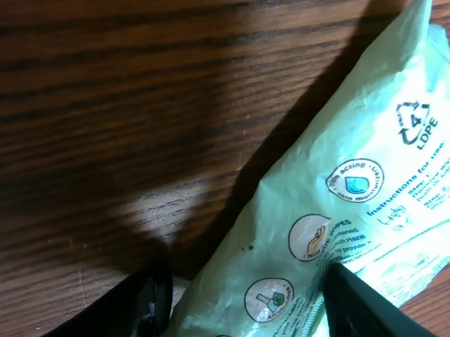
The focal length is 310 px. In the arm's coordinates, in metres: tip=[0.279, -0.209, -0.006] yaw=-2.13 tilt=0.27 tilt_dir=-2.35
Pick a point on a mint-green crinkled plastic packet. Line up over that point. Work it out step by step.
Mint-green crinkled plastic packet: at (404, 168)
Where the gripper would land: (240, 276)
Offset right in the picture: about 0.039 m
Offset up in the picture: about 0.040 m
Picture right, in the arm's axes = (cos(yaw), sin(yaw)) = (cos(-2.13), sin(-2.13)) = (-0.531, -0.848)
Picture up, in the arm's axes = (-sin(yaw), cos(yaw)) = (0.848, -0.531)
Move = offset right * picture right + offset up * picture up = 0.039 * (-0.531, -0.848) + 0.040 * (0.848, -0.531) = (0.013, -0.054) m
Goal = tip + move = (0.279, -0.209) + (0.013, -0.054) = (0.292, -0.263) m
Distance to move = sqrt(0.013^2 + (-0.054)^2) = 0.056 m
Lined up before moving (within 0.02 m)? 0.056 >= 0.02, so no
